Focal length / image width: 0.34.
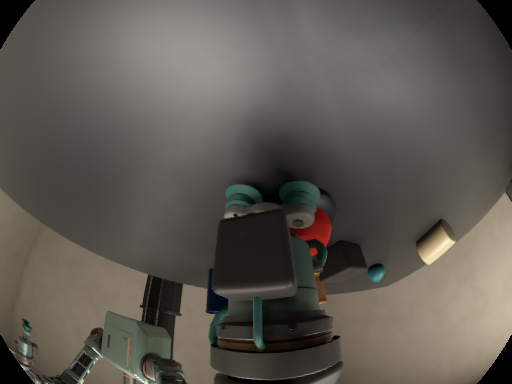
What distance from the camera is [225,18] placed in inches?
2.41

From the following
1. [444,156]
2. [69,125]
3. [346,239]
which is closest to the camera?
[69,125]

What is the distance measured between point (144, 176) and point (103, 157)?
47 millimetres

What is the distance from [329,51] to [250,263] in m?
0.12

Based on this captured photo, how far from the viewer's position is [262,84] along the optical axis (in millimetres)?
92

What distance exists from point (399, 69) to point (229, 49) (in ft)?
0.39

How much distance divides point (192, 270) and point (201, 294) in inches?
106.73

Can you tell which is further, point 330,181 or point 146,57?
point 330,181

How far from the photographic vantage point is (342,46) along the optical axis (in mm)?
71

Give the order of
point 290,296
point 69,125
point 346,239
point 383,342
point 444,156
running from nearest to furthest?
point 290,296, point 69,125, point 444,156, point 346,239, point 383,342

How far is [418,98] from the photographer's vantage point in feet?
0.28

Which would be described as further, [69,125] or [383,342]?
[383,342]

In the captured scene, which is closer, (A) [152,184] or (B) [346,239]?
(A) [152,184]

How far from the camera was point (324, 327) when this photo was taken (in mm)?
58

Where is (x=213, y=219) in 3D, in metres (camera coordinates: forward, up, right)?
(0.183, -0.029, -0.045)

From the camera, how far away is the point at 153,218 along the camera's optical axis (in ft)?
0.59

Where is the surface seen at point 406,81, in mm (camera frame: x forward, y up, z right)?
(79, 83, 113)

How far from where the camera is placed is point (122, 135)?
0.11 metres

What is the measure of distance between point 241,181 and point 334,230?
0.14 meters

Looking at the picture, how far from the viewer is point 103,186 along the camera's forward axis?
0.464 ft

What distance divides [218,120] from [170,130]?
0.04 meters

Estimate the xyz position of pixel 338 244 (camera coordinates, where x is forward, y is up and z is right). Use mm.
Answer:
(228, -76, 119)

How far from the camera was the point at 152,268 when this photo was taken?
0.31m
